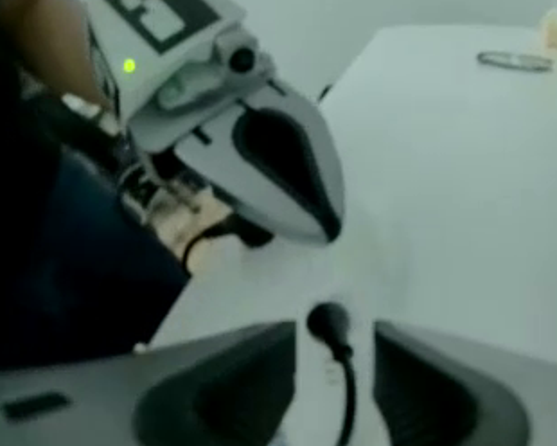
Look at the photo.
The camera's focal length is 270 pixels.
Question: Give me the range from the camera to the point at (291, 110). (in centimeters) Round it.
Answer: It's about 17 centimeters away.

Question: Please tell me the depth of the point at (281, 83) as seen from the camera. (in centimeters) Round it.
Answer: 18 centimeters.

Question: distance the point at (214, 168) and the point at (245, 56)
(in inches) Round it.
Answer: I'd say 3 inches.

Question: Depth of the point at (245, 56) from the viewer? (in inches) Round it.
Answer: It's roughly 6 inches from the lens.

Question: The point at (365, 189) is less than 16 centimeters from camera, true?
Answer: No.

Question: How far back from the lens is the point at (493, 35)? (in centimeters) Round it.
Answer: About 43 centimeters from the camera.

